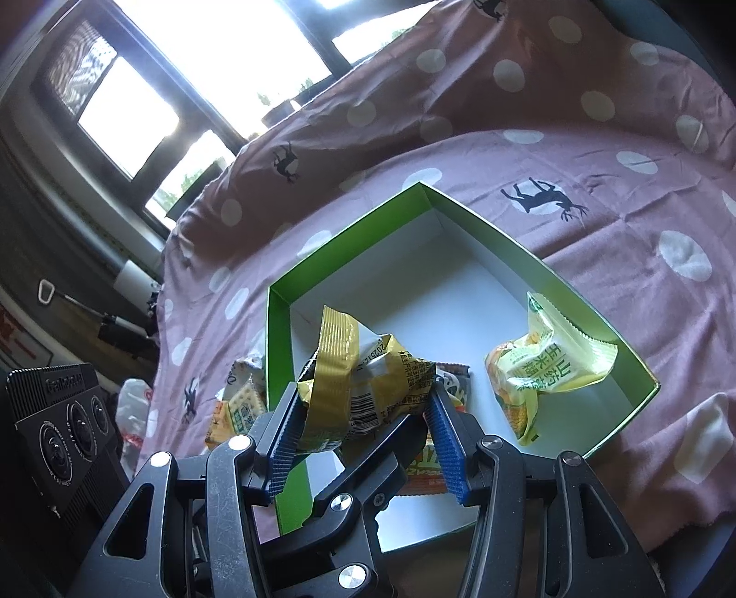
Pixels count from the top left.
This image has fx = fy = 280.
Next: the orange packet at [432, 468] or the crumpled yellow snack packet at [349, 368], which is closer to the camera? Format: JSON

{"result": "crumpled yellow snack packet"}

Give the 3D distance separating the orange packet at [432, 468] and the crumpled yellow snack packet at [349, 368]. (in inches) Format: JSON

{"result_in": 2.9}

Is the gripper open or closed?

It is partly open, with its jaws around something.

How far away does the green box at [506, 239] sit from the point where this was shot? (in inches) Format: JSON

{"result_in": 6.4}

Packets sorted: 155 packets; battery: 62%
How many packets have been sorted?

155 packets

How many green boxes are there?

There is one green box.

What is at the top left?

A window

